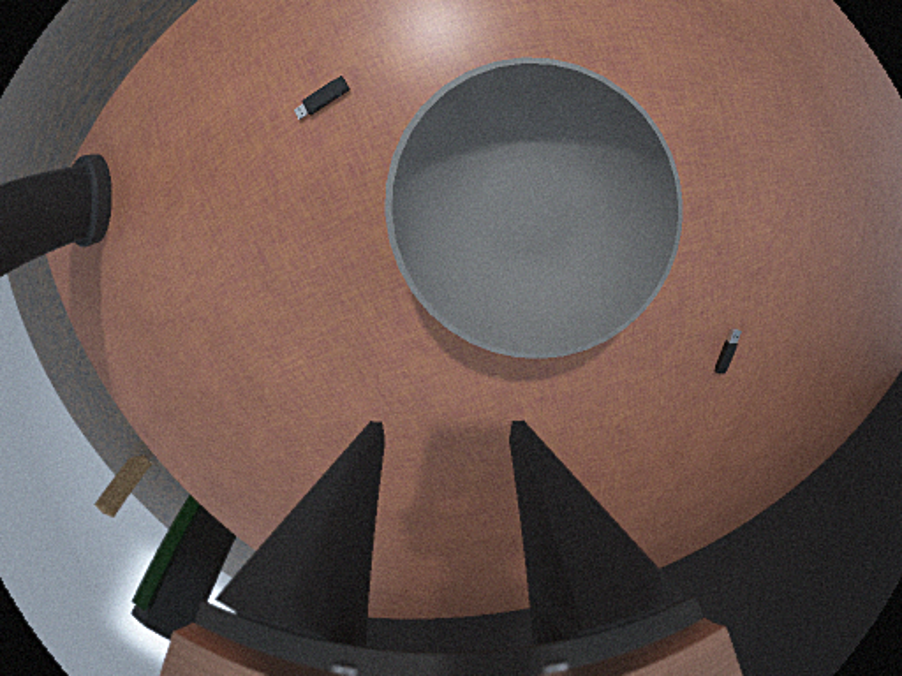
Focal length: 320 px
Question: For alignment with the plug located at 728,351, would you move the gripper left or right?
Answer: right

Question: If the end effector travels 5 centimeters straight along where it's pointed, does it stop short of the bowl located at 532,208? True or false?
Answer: True

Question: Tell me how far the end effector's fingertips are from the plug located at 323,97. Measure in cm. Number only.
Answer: 17.9

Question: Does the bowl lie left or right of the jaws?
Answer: right

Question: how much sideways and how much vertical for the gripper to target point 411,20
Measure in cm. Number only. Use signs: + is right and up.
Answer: -1.9, 17.6

